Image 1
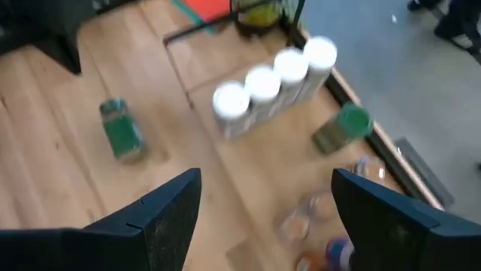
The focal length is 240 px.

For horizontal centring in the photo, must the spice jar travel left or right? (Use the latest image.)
Right.

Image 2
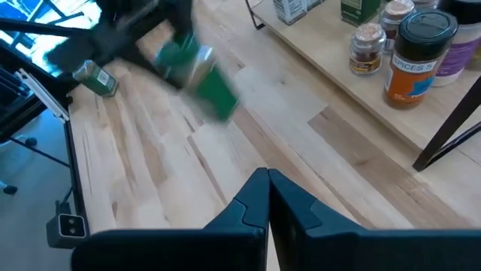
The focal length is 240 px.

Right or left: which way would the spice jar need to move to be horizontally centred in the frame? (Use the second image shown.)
Left.

